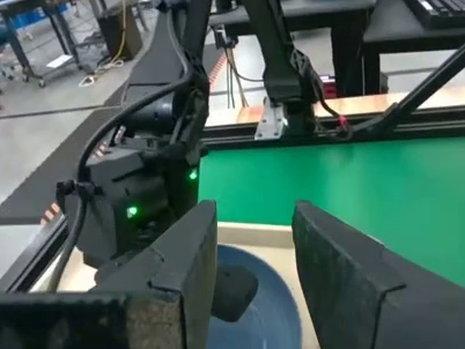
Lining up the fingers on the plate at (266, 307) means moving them 1.5 inches to the right and 9.5 inches down.
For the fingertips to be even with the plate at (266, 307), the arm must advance 8.8 inches.
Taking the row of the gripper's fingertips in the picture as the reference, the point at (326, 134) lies above it.
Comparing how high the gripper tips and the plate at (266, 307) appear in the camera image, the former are higher.
